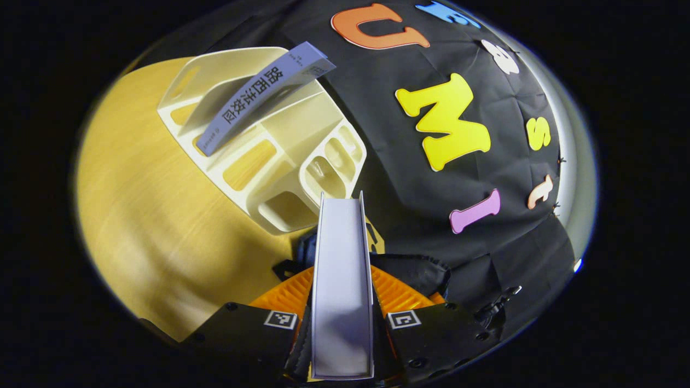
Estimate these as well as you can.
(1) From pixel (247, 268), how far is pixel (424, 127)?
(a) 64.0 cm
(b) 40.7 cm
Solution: (a)
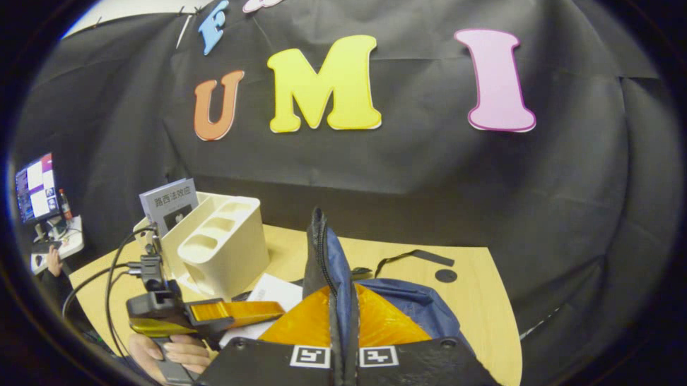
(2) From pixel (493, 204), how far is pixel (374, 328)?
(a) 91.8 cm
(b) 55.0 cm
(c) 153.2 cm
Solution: (b)
